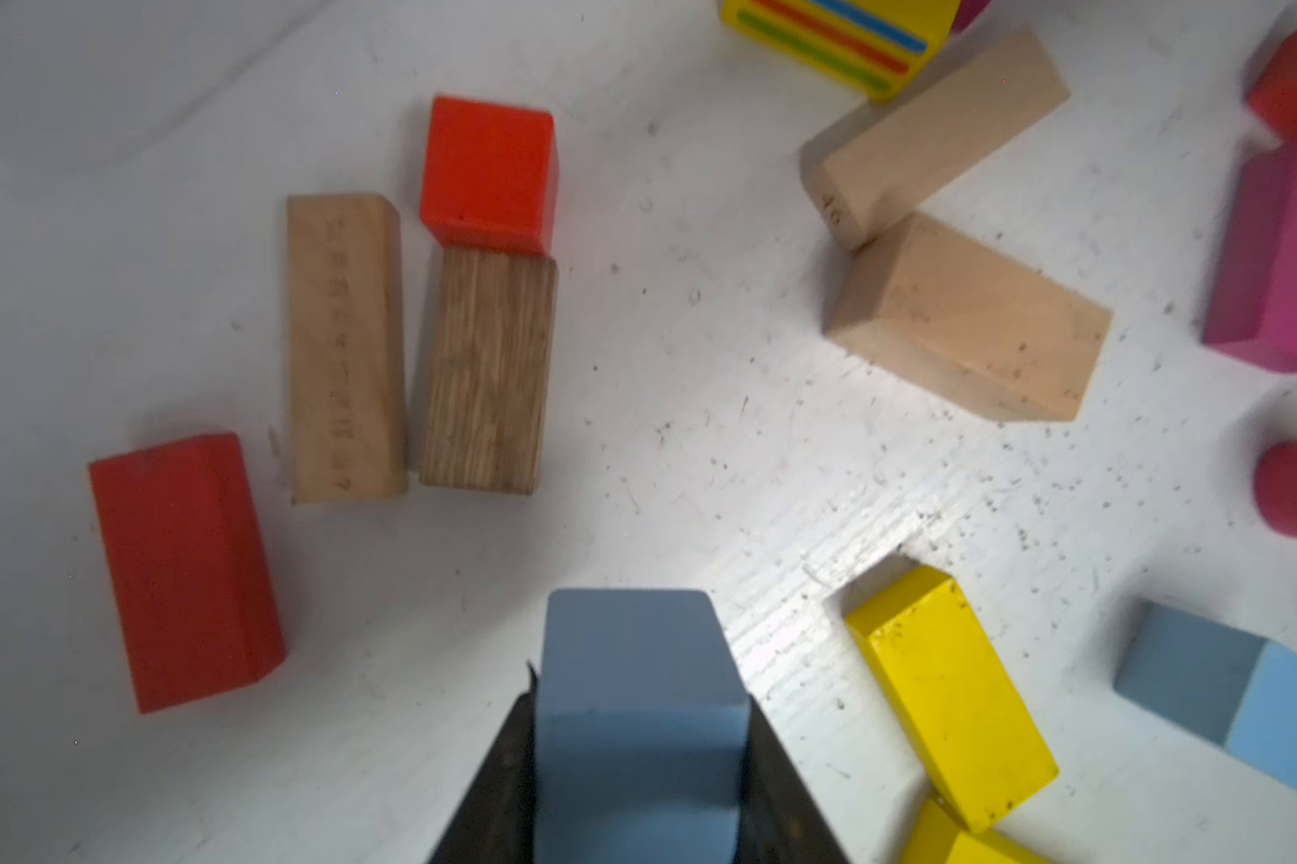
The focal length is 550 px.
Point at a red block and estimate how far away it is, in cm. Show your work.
Position in the image: (172, 496)
Edges: (160, 447), (215, 692)
Size in the image = √((215 − 160)² + (692 − 447)²) = 251 px
Real size ≈ 5.9 cm
Distance = focal length × real size ÷ size in the image = 550 × 5.9 ÷ 251 = 12.9 cm
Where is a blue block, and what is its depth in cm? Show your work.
Position in the image: (643, 699)
Edges: (534, 741), (745, 743)
Size in the image = √((745 − 534)² + (743 − 741)²) = 211 px
Real size ≈ 2.9 cm
Distance = focal length × real size ÷ size in the image = 550 × 2.9 ÷ 211 = 7.6 cm
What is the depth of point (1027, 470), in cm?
16.9
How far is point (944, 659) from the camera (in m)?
0.150
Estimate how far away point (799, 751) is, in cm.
16.1
